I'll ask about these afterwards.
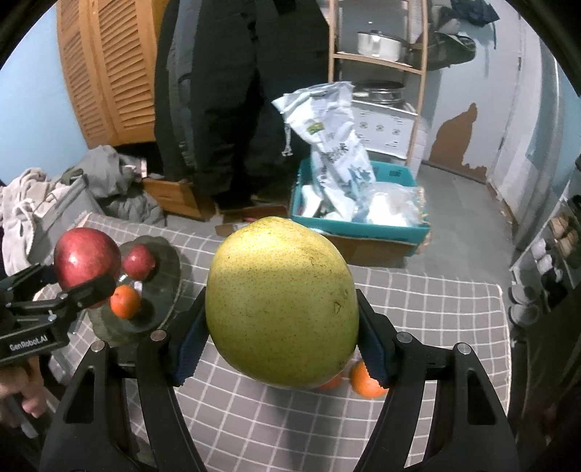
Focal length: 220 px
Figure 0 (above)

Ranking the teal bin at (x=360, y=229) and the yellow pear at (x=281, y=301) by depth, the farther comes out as the teal bin.
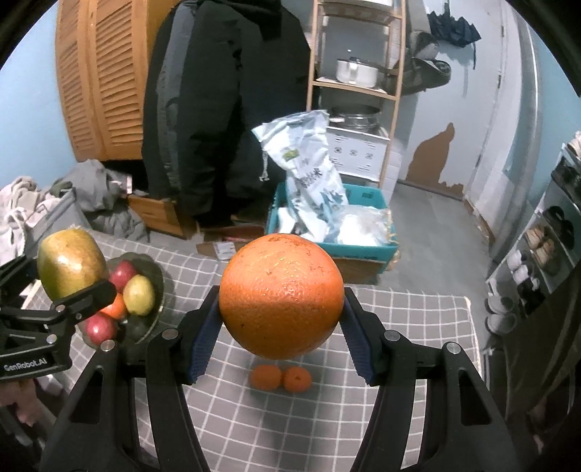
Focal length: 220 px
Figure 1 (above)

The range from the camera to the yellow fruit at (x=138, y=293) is 35 centimeters.
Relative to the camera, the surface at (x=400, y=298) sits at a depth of 40 centimeters.
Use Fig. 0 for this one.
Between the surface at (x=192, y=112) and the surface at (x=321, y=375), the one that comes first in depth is the surface at (x=321, y=375).
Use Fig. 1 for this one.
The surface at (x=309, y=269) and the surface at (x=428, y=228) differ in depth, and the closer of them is the surface at (x=309, y=269).
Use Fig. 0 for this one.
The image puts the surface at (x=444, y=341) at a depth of 28 centimeters.
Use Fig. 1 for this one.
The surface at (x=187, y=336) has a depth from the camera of 7 centimeters.
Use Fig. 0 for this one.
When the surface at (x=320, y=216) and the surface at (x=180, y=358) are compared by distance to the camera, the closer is the surface at (x=180, y=358).
